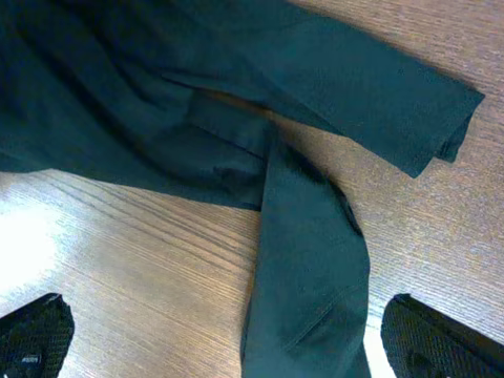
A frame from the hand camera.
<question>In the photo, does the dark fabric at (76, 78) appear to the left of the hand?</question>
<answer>Yes</answer>
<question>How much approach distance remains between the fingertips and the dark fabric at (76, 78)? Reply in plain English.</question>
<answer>In the pointing direction, the distance still to close between the jaws and the dark fabric at (76, 78) is 10.7 inches.</answer>
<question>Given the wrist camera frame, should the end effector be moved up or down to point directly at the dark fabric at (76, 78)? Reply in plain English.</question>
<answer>For the jaws to point directly at the dark fabric at (76, 78), the camera frame direction is up.</answer>
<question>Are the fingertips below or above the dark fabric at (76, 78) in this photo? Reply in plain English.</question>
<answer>In the photo, the fingertips are below the dark fabric at (76, 78).</answer>
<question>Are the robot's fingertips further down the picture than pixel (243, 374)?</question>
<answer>No.</answer>
